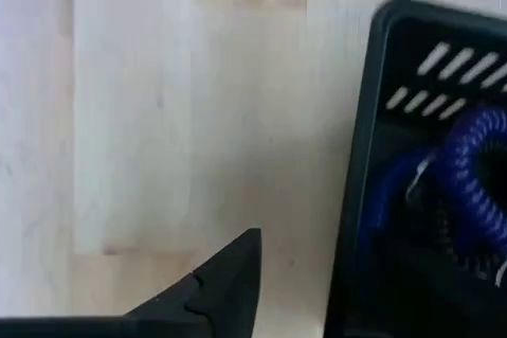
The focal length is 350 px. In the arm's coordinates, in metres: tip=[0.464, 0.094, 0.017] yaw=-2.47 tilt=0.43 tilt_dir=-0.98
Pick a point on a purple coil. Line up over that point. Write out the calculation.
Purple coil: pixel (486, 125)
Spot straight below the gripper: (323, 248)
Offset right in the picture ≈ 0.050 m
Offset up in the picture ≈ 0.039 m
Picture right, in the arm's axes = (cos(yaw), sin(yaw)) = (cos(-2.47), sin(-2.47)) = (-0.783, -0.622)
Picture up, in the arm's axes = (-sin(yaw), cos(yaw)) = (0.622, -0.783)
Move = offset right × picture right + offset up × picture up = 0.050 × (-0.783, -0.622) + 0.039 × (0.622, -0.783) = (-0.015, -0.062) m
Goal = tip + move = (0.464, 0.094) + (-0.015, -0.062) = (0.449, 0.032) m
Length of the move = √((-0.015)² + (-0.062)²) = 0.064 m
Lined up before moving (within 0.02 m)? 0.064 ≥ 0.02, so no
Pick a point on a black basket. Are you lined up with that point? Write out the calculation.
Black basket: pixel (436, 328)
Spot straight below the gripper: (323, 248)
Offset right in the picture ≈ 0.017 m
Offset up in the picture ≈ -0.012 m
Picture right, in the arm's axes = (cos(yaw), sin(yaw)) = (cos(-2.47), sin(-2.47)) = (-0.783, -0.622)
Picture up, in the arm's axes = (-sin(yaw), cos(yaw)) = (0.622, -0.783)
Move = offset right × picture right + offset up × picture up = 0.017 × (-0.783, -0.622) + (-0.012) × (0.622, -0.783) = (-0.021, -0.001) m
Goal = tip + move = (0.464, 0.094) + (-0.021, -0.001) = (0.443, 0.093) m
Length of the move = √((-0.021)² + (-0.001)²) = 0.021 m
Lined up (within 0.02 m)? 0.021 ≥ 0.02, so no
